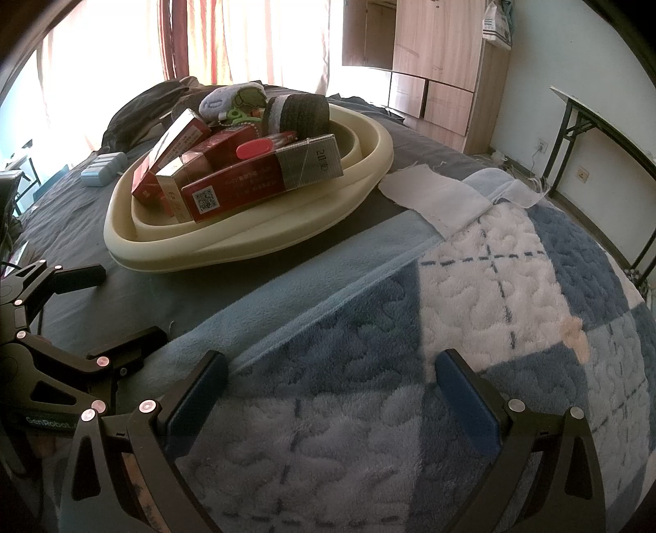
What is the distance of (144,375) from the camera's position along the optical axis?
105 millimetres

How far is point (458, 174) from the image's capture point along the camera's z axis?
7.95 inches

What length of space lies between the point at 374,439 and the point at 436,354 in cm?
5.0

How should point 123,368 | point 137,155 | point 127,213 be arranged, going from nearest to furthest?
point 123,368 → point 127,213 → point 137,155

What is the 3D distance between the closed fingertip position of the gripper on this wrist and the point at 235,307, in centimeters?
5.9

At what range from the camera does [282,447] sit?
9.0 cm

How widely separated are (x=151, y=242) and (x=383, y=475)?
0.559ft

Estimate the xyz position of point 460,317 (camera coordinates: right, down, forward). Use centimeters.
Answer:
(6.8, 1.9, 12.3)

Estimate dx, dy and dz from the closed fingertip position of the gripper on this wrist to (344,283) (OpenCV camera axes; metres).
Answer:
(0.005, -0.035, 0.009)

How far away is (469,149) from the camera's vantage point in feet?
4.40

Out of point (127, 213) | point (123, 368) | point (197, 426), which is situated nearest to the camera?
point (197, 426)

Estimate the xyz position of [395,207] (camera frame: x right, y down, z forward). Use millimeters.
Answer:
(45, -53, 176)

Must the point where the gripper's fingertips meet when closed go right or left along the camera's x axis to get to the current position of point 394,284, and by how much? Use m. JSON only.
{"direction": "right", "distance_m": 0.032}

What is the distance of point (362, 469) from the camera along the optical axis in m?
0.08

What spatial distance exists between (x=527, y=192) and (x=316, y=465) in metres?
0.26

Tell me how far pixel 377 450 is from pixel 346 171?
0.15 m

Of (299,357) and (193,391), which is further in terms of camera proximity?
(299,357)

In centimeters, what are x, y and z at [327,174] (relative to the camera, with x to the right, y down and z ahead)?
(-0.3, -5.7, 12.8)

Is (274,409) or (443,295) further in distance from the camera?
(443,295)

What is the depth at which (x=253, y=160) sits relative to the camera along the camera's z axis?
0.12m

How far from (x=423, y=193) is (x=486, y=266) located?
77 millimetres

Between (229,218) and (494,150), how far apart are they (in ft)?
6.62

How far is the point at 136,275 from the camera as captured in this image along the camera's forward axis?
0.516ft

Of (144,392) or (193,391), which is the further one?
(144,392)

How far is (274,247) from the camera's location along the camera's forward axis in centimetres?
13.5

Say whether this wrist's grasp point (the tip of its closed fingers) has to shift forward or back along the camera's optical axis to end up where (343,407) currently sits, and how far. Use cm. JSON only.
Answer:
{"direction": "back", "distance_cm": 2.8}

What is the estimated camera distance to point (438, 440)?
0.09m
